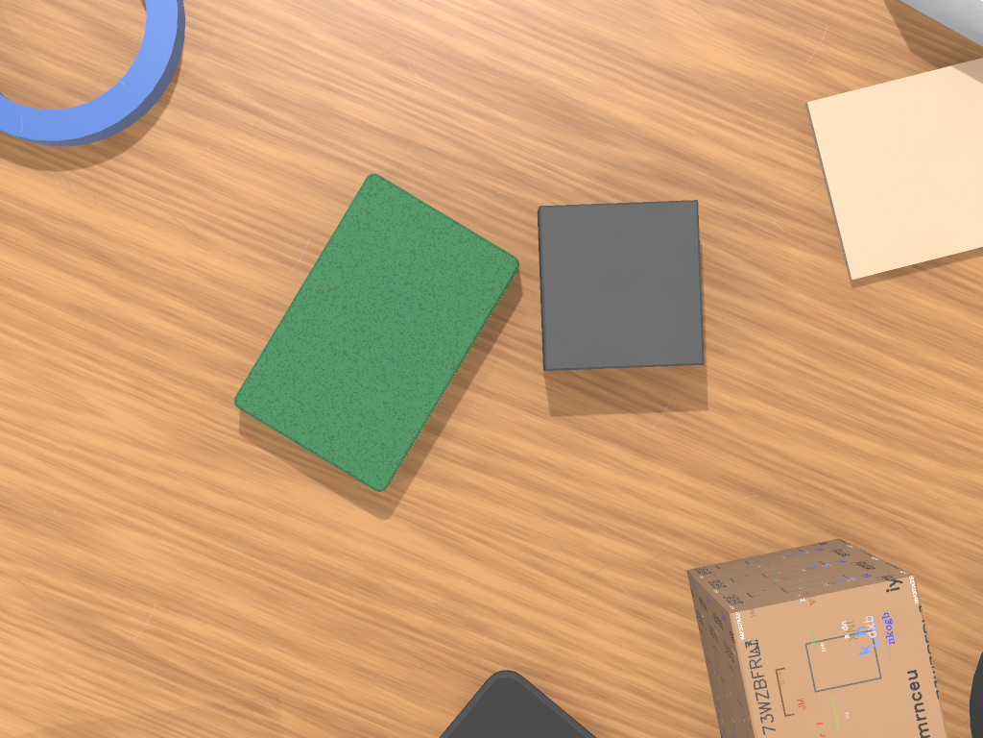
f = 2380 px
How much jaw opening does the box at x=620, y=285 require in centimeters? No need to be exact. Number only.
6
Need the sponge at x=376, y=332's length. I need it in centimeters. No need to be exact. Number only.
11
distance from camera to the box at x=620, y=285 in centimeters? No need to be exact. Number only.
93
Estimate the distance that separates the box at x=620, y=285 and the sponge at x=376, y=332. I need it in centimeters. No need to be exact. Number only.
10
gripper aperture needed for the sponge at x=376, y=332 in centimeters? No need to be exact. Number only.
7
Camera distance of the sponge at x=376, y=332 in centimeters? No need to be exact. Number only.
95
